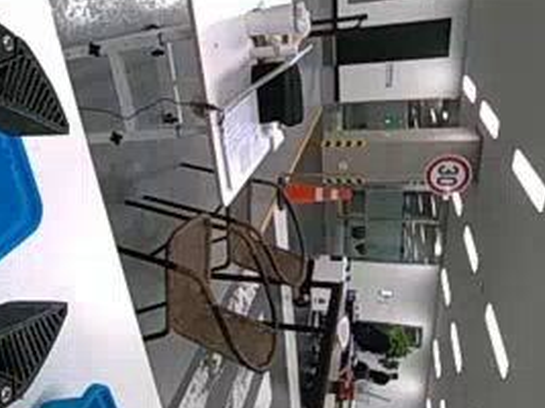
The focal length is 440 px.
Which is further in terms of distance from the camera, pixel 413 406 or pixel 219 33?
pixel 413 406

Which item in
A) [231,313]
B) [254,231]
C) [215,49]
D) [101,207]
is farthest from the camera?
[254,231]

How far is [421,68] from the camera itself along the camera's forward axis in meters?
9.20

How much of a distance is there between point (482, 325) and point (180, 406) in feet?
18.66

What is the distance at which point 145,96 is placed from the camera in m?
2.14

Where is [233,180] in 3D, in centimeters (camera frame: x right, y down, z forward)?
(-12.2, -7.1, 133.5)

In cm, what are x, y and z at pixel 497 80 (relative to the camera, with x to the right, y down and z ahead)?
(313.5, -174.7, 675.1)

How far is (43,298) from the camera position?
1.596 feet

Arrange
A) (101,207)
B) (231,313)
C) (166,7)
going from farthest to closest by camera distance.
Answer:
1. (166,7)
2. (231,313)
3. (101,207)

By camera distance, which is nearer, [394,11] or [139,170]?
[139,170]

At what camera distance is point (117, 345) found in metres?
0.64

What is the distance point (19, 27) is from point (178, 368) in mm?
2491

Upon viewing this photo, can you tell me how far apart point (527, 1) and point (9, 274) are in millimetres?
6512

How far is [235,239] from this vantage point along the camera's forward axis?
217.7 cm

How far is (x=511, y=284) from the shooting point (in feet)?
19.03

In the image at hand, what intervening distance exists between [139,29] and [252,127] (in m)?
1.08

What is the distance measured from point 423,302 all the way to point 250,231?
7764 mm

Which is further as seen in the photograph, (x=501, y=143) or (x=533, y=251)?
(x=501, y=143)

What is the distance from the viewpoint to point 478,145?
7.78 m

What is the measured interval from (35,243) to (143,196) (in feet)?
5.68

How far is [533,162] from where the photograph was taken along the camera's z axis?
5.23 meters

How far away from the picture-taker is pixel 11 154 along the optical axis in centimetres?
35.5

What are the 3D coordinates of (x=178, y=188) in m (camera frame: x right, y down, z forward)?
(-0.558, -0.090, 2.557)
